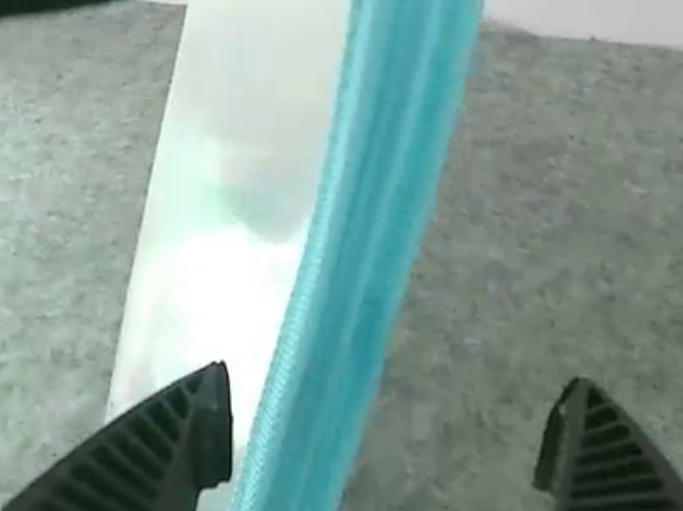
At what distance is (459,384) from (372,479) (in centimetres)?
4.9

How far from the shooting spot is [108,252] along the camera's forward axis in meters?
0.37

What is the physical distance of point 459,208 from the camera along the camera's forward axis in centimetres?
34.5

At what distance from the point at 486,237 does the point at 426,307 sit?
0.04 metres

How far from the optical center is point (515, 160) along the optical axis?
35.9 centimetres

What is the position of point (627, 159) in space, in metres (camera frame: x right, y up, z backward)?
(0.126, 0.043, -0.350)

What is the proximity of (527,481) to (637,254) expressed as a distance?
0.11 m

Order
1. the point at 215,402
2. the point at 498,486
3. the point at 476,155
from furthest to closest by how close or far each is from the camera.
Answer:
the point at 476,155, the point at 498,486, the point at 215,402

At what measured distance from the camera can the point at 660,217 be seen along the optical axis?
328 mm

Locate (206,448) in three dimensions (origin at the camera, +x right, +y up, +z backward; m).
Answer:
(-0.021, -0.031, -0.122)

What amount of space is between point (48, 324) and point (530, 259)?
214mm

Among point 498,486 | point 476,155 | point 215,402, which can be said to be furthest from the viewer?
point 476,155

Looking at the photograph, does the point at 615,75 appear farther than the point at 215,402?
Yes

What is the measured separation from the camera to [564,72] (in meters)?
0.39

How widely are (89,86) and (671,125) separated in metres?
0.32

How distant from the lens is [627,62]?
389 mm

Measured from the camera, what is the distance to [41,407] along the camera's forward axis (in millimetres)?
312

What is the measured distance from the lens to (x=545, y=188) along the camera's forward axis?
0.35 metres

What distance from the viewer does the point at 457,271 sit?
12.77 inches

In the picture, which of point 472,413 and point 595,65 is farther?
point 595,65

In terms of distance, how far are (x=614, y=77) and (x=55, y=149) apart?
0.972 ft

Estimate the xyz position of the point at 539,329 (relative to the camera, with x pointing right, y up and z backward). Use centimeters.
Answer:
(7.6, -2.8, -30.3)
